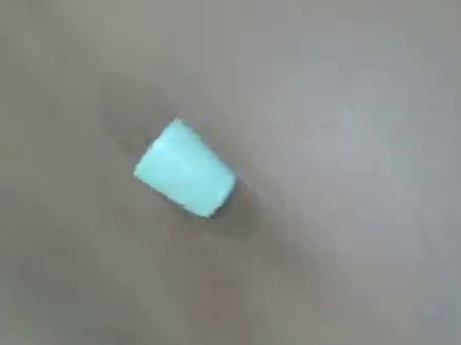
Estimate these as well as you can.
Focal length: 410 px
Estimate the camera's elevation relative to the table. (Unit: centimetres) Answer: roughly 44.6 cm
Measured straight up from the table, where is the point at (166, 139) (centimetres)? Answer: roughly 6.5 cm
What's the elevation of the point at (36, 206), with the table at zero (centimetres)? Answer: roughly 0.0 cm
